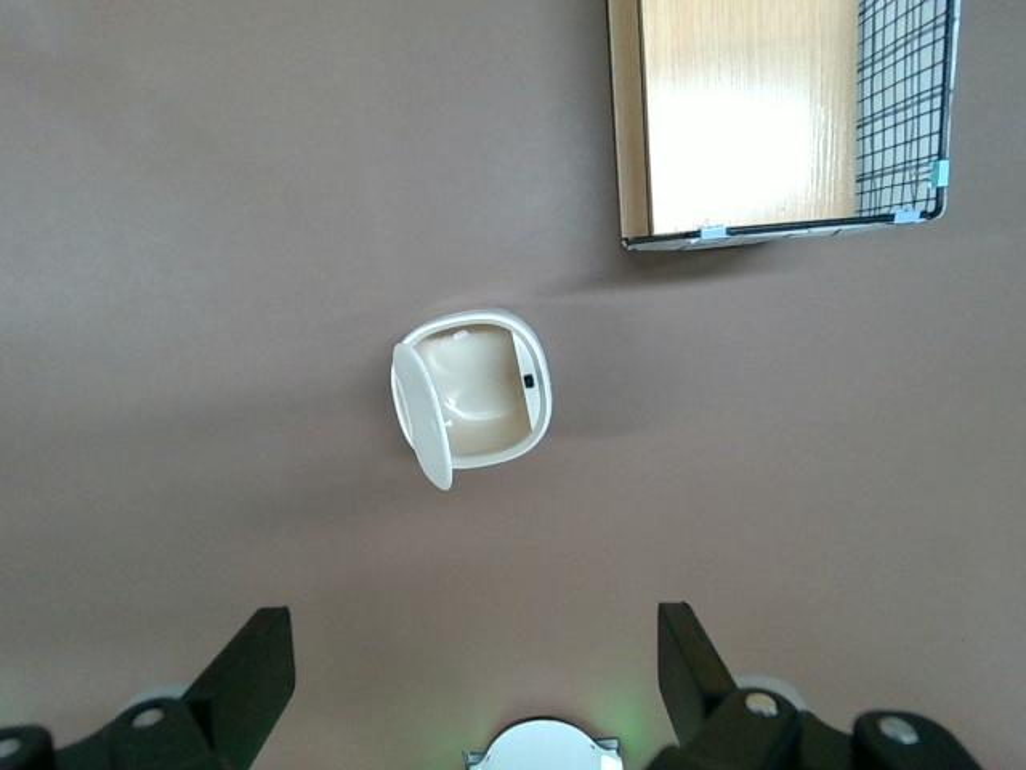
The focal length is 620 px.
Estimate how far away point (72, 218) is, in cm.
63.6
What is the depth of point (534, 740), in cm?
72.8
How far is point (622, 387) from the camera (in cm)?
66.4
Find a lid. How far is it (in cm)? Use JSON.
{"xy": [419, 397], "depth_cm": 52.2}
